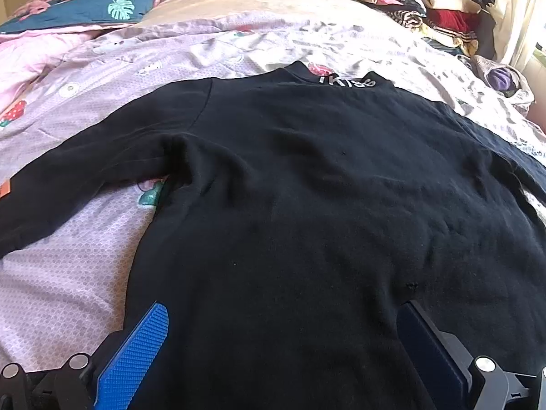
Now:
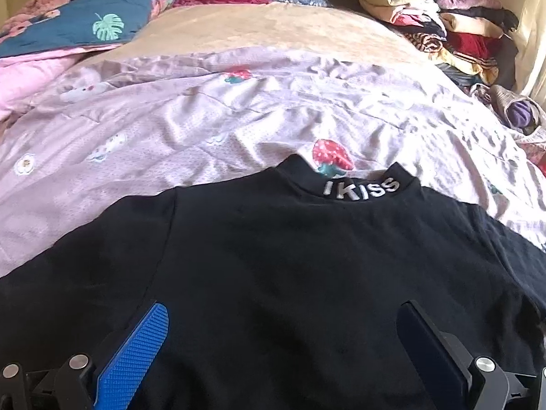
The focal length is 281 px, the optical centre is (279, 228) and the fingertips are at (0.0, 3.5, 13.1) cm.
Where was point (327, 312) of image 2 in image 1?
[329, 136]
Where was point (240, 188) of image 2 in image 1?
[257, 79]
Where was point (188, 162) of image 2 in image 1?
[214, 73]
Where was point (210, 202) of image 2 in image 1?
[236, 85]
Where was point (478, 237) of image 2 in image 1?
[447, 118]
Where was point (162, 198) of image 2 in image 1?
[201, 82]
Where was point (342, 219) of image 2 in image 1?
[334, 93]
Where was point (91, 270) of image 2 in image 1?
[144, 121]
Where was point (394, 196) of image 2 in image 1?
[372, 87]
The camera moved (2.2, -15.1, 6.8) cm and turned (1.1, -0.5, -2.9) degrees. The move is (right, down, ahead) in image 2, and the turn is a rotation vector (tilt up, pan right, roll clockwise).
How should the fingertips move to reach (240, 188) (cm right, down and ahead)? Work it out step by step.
In image 1: (257, 79)
Lens distortion: too large to triangulate
Estimated depth ≈ 26.7 cm
Right of the camera = (x - centre x) × depth / focal length = (240 - 279) × 26.7 / 281 = -3.7 cm
Down from the camera = (y - centre y) × depth / focal length = (188 - 228) × 26.7 / 281 = -3.8 cm
Offset = (right, down, depth) - fingertips = (-3.7, -3.8, 26.7) - (0.0, 3.5, 13.1) = (-3.7, -7.3, 13.6) cm
Would closing now pinch that exact spot? no
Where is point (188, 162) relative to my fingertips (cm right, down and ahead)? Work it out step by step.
In image 1: (214, 73)
Lens distortion: too large to triangulate
Estimated depth ≈ 29.6 cm
Right of the camera ≈ -10.2 cm
Down from the camera ≈ -7.3 cm
Offset = (right, down, depth) - fingertips = (-10.2, -7.3, 29.6) - (0.0, 3.5, 13.1) = (-10.2, -10.8, 16.5) cm
Would closing now pinch that exact spot? no
